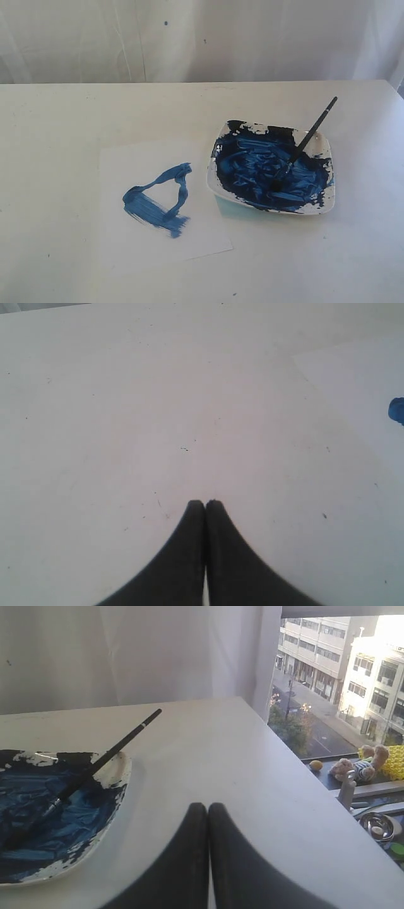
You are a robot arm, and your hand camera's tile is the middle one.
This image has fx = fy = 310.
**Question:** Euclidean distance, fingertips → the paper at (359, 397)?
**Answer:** approximately 27.6 centimeters

